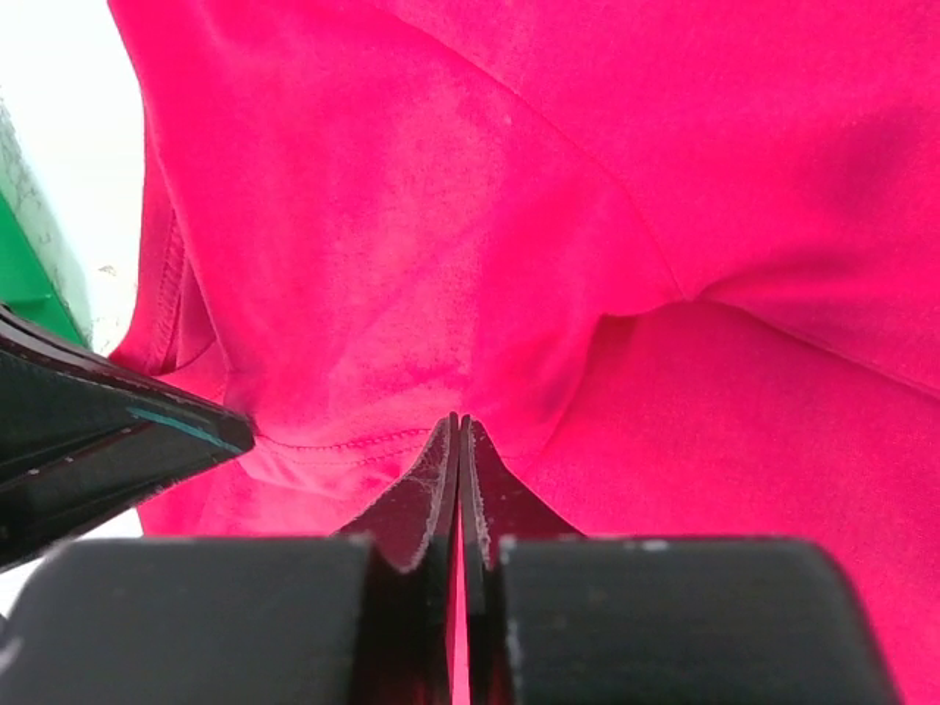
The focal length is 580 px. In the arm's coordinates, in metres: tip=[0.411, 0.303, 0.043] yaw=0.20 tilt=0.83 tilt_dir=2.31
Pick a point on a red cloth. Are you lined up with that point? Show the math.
Red cloth: pixel (632, 234)
Where the gripper would land if it went straight down: (493, 415)
Error right in the image ≈ 0.038 m
Error up in the image ≈ 0.050 m
Image right, in the arm's axes = (cos(yaw), sin(yaw)) = (cos(0.20), sin(0.20)) = (0.980, 0.199)
Image up, in the arm's axes = (-sin(yaw), cos(yaw)) = (-0.199, 0.980)
Move = error right × image right + error up × image up = 0.038 × (0.980, 0.199) + 0.050 × (-0.199, 0.980) = (0.027, 0.057) m
Target = tip + move = (0.411, 0.303) + (0.027, 0.057) = (0.438, 0.360) m
Length of the move = √(0.027² + 0.057²) = 0.063 m
Lined up (within 0.02 m)? 0.063 ≥ 0.02, so no
